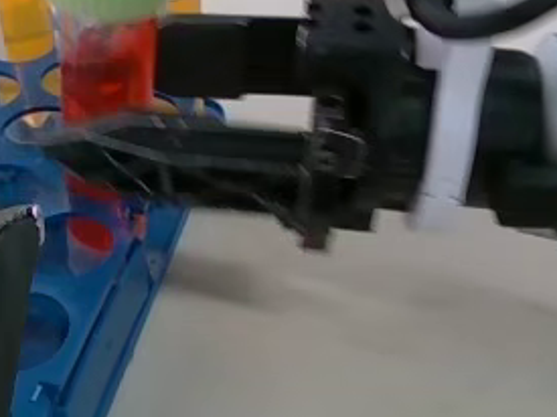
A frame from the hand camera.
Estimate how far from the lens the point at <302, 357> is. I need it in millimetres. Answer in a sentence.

Relative to the camera, the point at <302, 357> sits at a depth of 269 mm.

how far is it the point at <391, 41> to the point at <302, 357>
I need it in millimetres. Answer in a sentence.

A straight line from the point at <391, 41> to the point at <302, 357> would be 113 mm long.

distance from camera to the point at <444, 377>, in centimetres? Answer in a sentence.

The camera is separated from the point at <444, 377> by 26.2 cm.

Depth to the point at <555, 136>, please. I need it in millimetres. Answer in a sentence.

Looking through the camera, the point at <555, 136> is about 216 mm away.

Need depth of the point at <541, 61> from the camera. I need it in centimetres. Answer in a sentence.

From where the picture was taken, the point at <541, 61> is about 22.5 cm away.

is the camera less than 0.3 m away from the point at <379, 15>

yes

